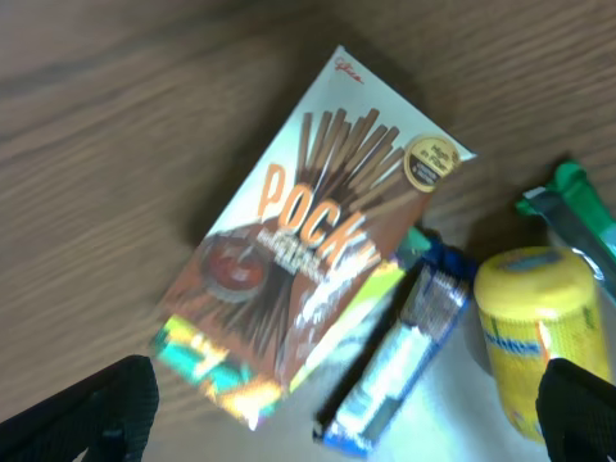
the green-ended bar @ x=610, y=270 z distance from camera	8.2 inches
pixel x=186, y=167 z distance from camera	9.7 inches
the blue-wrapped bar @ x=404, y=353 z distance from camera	9.1 inches
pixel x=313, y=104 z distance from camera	7.1 inches
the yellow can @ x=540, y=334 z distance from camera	7.2 inches
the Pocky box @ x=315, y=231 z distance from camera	7.3 inches
